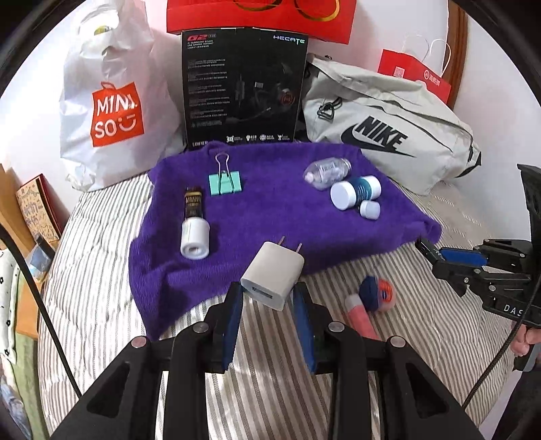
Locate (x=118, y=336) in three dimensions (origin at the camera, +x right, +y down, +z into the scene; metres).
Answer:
(-0.141, 0.095, 0.140)

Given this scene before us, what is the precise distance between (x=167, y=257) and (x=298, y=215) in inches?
6.14

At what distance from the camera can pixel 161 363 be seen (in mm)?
63

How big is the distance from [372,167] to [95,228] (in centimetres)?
43.7

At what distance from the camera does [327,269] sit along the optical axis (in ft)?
0.682

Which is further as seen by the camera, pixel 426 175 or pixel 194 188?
pixel 426 175

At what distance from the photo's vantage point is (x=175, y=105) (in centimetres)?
27.7

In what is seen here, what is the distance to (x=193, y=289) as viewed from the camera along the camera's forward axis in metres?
0.160

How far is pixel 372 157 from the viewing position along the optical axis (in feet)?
1.079

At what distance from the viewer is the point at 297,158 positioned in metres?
0.321

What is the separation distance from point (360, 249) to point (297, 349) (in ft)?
0.385

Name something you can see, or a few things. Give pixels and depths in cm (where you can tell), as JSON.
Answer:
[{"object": "white plug charger", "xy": [273, 274], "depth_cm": 10.4}, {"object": "purple towel", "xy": [271, 216], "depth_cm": 24.6}, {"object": "grey Nike bag", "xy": [389, 131], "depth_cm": 28.6}, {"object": "Miniso bag", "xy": [112, 111], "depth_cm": 17.9}, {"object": "clear pill bottle", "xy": [326, 170]}, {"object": "green binder clip", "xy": [226, 182], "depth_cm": 26.2}]

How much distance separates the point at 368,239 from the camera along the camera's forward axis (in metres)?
0.192

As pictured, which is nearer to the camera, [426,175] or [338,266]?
[338,266]

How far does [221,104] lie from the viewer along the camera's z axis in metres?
0.296

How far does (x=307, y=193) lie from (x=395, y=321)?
19.8 cm

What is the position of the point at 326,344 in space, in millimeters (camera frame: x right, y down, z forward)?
(23, 43, 71)
